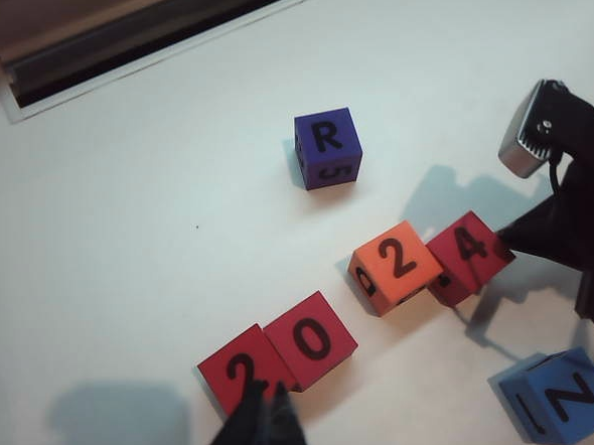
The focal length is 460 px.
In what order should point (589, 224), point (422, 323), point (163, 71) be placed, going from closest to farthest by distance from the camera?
point (589, 224) < point (422, 323) < point (163, 71)

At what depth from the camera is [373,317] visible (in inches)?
15.24

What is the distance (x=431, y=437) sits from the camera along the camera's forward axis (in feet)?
1.155

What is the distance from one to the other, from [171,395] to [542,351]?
0.302 m

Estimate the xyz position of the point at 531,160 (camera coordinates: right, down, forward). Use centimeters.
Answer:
(13.6, -3.6, 26.3)

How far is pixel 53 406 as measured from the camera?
14.27 inches

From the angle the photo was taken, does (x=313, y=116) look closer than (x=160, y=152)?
Yes

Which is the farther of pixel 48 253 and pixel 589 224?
pixel 48 253

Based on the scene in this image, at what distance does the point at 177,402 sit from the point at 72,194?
213 mm

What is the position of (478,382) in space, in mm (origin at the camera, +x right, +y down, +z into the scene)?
(146, 128, 367)

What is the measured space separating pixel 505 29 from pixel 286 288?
1.274 feet

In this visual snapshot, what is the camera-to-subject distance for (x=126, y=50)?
1.644 ft

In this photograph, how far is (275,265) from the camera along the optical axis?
0.406m

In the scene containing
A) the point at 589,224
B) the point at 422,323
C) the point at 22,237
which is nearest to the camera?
the point at 589,224

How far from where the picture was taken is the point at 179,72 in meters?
0.488

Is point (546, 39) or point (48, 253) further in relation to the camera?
point (546, 39)

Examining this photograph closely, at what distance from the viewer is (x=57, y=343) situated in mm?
381

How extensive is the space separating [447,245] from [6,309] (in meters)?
0.367

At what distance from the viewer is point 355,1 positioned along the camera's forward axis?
0.530m

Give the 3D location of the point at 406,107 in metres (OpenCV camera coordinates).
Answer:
(0.114, -0.120, 0.471)

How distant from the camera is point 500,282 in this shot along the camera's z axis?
398 mm

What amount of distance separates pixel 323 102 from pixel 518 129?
0.242 m

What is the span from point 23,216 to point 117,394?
0.607 feet
